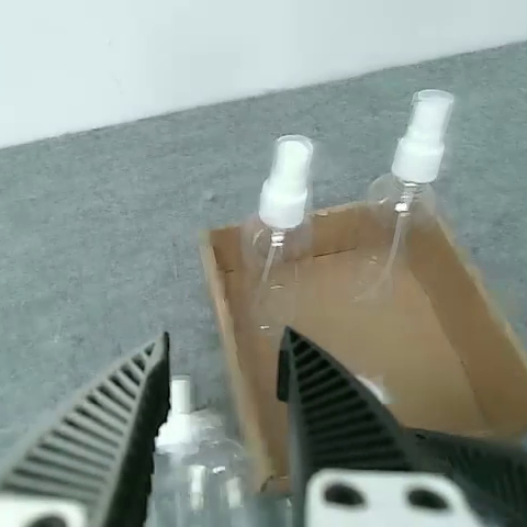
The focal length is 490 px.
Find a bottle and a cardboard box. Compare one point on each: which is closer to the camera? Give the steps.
Bottle: pixel (277, 235), depth ≈ 26.5 cm
Cardboard box: pixel (456, 368), depth ≈ 33.0 cm
Comparison: 26.5 < 33.0
Answer: bottle
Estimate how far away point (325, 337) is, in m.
0.34
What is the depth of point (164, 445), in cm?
28.6
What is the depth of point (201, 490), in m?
0.29
